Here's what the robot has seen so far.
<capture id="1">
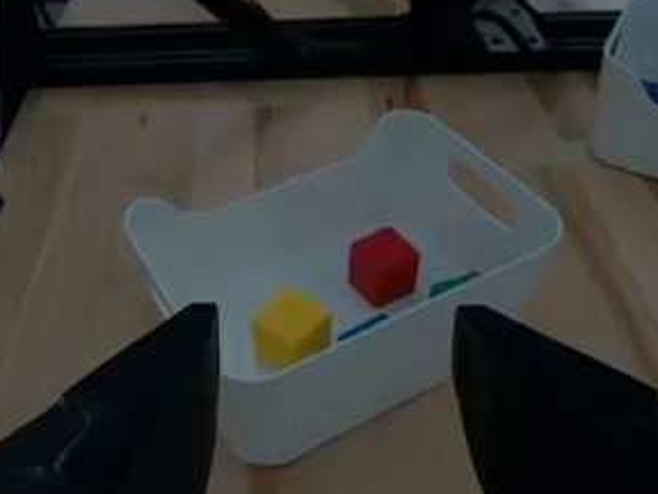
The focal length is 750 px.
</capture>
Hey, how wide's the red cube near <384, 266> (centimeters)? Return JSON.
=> {"estimate_cm": 4.0}
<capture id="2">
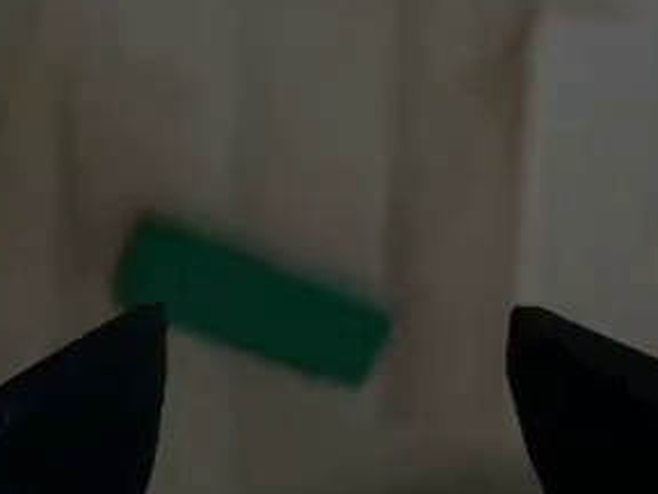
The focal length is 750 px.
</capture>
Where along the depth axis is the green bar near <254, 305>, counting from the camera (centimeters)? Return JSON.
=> {"estimate_cm": 20.7}
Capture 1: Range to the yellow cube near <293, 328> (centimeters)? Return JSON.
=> {"estimate_cm": 36.7}
